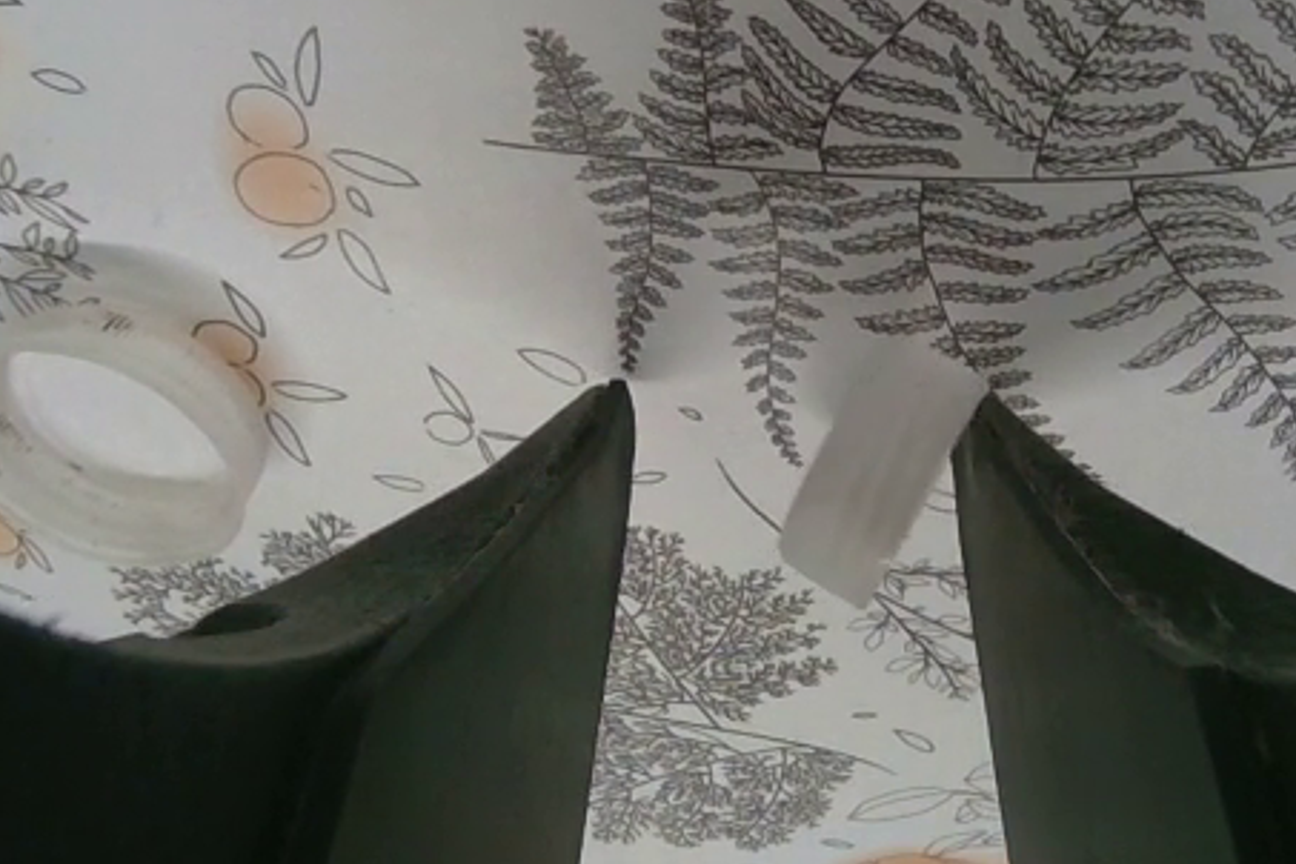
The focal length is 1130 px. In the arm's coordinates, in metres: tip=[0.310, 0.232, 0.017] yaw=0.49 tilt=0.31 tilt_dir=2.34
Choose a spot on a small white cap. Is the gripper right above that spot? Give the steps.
Small white cap: pixel (879, 462)
Spot straight below the gripper: (795, 385)
Offset right in the picture: about 0.012 m
Offset up in the picture: about -0.005 m
Picture right, in the arm's axes = (cos(yaw), sin(yaw)) = (cos(0.49), sin(0.49)) = (0.882, 0.471)
Picture up, in the arm's axes = (-sin(yaw), cos(yaw)) = (-0.471, 0.882)
Move = offset right * picture right + offset up * picture up = 0.012 * (0.882, 0.471) + (-0.005) * (-0.471, 0.882) = (0.013, 0.001) m
Goal = tip + move = (0.310, 0.232) + (0.013, 0.001) = (0.323, 0.233) m
Length of the move = sqrt(0.013^2 + 0.001^2) = 0.013 m
Lined up (within 0.02 m)? 0.013 < 0.02, so yes
